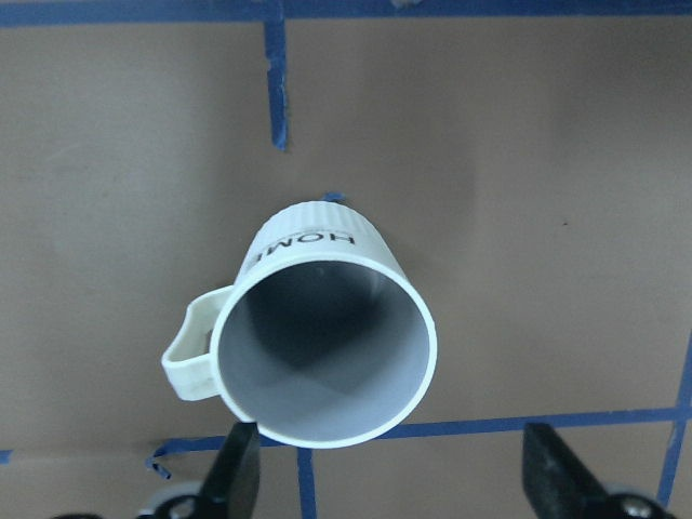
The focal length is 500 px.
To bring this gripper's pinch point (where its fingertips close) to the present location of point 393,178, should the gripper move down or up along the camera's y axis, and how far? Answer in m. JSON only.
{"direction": "up", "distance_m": 0.100}

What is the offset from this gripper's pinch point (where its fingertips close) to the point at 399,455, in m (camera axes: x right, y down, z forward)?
(0.020, 0.066, 0.158)

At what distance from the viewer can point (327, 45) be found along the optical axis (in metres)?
0.238

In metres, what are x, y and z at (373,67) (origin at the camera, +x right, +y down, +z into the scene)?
(0.012, -0.094, 0.243)

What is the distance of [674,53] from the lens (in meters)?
0.249

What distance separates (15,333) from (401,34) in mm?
259

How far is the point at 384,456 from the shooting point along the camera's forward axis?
31.7 centimetres

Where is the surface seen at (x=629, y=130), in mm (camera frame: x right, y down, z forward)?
(146, -68, 260)

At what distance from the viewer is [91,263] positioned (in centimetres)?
26.6

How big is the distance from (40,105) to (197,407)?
18.1cm

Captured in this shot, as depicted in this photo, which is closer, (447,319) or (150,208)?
(150,208)

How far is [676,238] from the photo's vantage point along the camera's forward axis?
281 millimetres

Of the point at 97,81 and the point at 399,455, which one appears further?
the point at 399,455

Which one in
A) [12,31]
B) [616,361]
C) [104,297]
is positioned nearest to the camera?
[12,31]

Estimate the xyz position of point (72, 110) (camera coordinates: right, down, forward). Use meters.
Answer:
(-0.133, -0.073, 0.241)

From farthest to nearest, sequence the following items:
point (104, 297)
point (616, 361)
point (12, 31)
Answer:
point (616, 361) > point (104, 297) > point (12, 31)

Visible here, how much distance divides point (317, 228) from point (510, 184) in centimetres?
11.7

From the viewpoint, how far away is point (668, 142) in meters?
0.263

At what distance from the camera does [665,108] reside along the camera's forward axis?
25.8 centimetres

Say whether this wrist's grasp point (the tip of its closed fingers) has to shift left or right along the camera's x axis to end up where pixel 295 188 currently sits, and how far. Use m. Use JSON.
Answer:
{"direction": "left", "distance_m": 0.040}

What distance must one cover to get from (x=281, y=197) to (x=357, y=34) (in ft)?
0.286

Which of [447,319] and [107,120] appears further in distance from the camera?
[447,319]

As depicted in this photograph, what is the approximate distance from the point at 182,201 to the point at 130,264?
1.79 inches

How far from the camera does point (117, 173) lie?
9.91 inches

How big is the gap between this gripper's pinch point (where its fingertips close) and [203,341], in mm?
115

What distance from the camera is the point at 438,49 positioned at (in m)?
0.241

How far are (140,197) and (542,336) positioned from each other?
237mm
